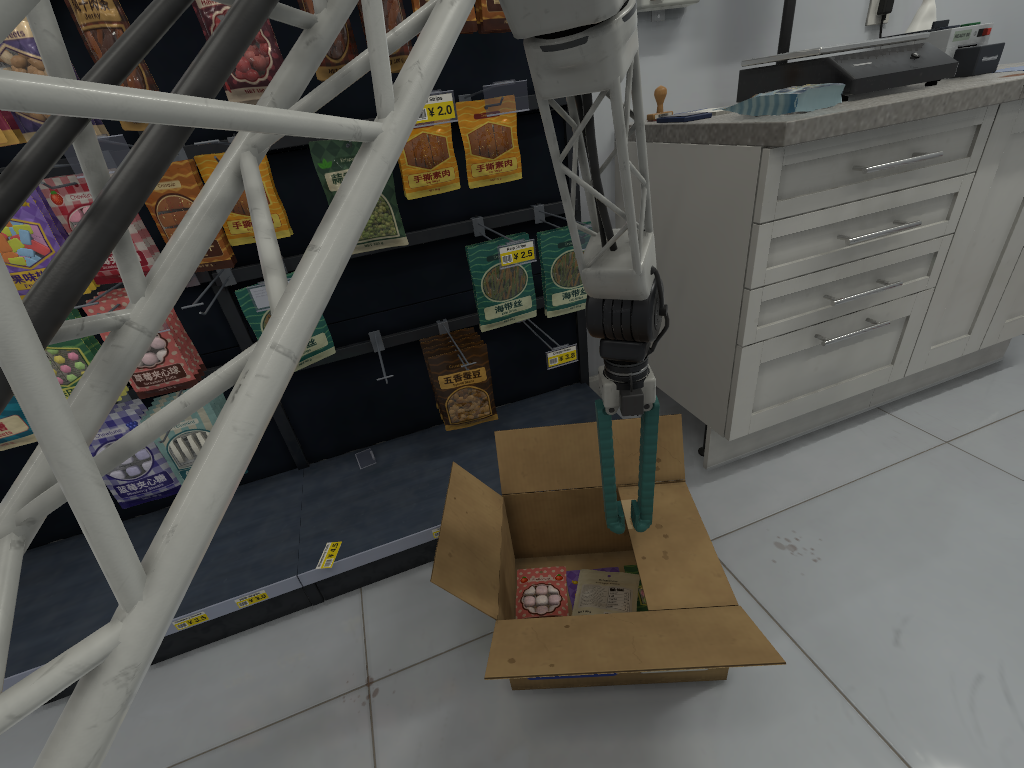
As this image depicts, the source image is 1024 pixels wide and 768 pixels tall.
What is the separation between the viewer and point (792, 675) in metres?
0.859

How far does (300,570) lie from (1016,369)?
7.339 feet

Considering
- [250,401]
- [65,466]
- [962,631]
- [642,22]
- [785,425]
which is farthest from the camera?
[785,425]

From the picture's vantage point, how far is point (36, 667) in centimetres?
91.0

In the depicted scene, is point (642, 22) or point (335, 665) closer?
point (335, 665)

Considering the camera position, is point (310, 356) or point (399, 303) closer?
point (310, 356)

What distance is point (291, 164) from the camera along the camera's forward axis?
101.6cm

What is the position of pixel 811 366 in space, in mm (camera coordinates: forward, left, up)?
(1183, -757, 44)

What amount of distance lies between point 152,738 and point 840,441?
1788 mm

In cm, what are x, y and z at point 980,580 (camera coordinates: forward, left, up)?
(96.3, -96.4, -40.4)

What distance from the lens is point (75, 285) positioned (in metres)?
0.133

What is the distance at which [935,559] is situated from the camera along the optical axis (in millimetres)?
1014

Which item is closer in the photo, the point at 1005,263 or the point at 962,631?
the point at 962,631

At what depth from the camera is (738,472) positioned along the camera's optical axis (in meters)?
1.306

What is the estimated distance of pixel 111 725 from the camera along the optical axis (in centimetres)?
11.1

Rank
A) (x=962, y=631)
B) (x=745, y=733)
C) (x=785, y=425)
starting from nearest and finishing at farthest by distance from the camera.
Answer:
(x=745, y=733) → (x=962, y=631) → (x=785, y=425)

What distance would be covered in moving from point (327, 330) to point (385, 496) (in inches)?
17.39

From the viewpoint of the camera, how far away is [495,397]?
1468 millimetres

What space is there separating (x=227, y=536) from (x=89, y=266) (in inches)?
48.66

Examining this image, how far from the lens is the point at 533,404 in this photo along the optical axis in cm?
147.6

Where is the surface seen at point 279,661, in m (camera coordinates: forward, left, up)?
(1.006, 0.500, -0.596)

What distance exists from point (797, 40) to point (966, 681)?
1602 millimetres

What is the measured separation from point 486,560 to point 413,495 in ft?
1.268
